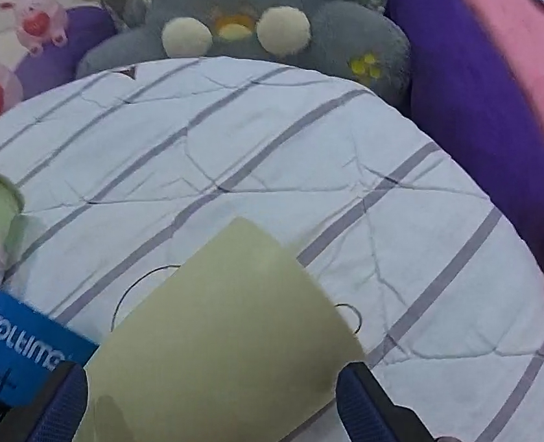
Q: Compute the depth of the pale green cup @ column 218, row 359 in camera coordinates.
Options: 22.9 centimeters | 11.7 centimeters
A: 11.7 centimeters
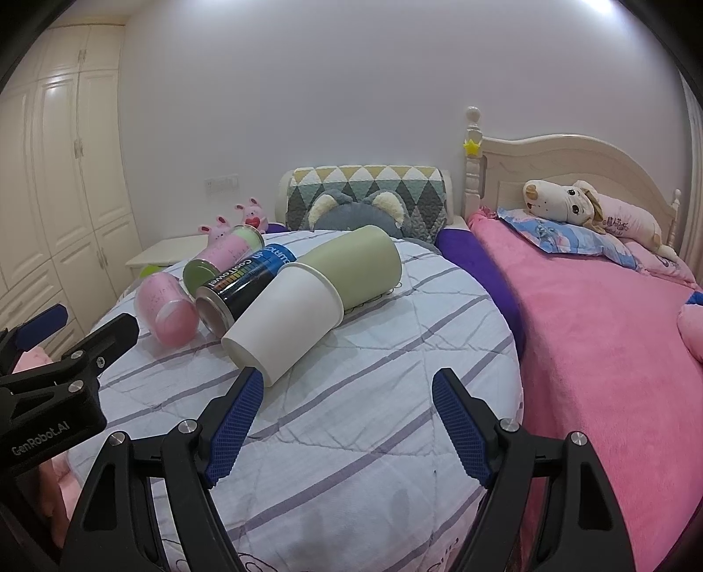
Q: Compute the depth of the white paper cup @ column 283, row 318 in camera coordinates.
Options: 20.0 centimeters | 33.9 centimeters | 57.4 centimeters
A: 20.0 centimeters
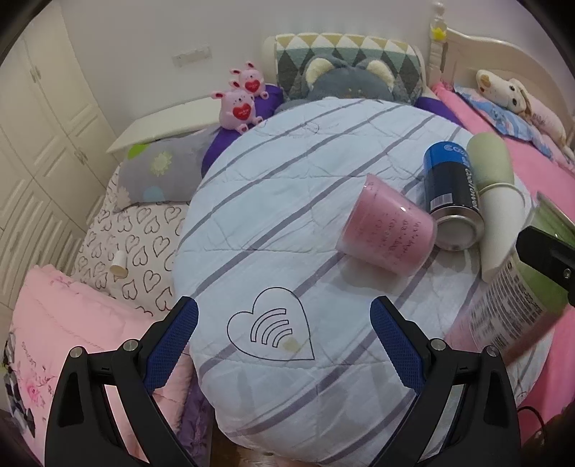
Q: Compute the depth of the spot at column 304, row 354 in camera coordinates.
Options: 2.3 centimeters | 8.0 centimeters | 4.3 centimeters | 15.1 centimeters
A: 15.1 centimeters
